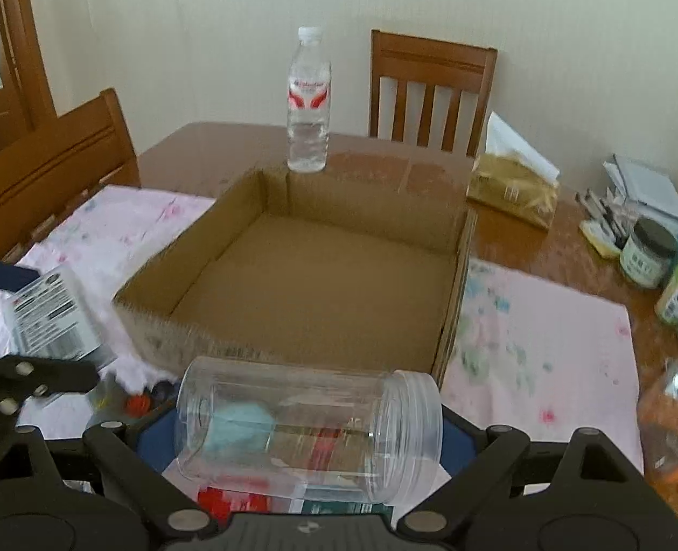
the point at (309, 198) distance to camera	46 cm
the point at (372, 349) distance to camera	34 cm
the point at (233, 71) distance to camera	133 cm
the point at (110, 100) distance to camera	60 cm
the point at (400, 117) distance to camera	122 cm
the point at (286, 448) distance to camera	11 cm
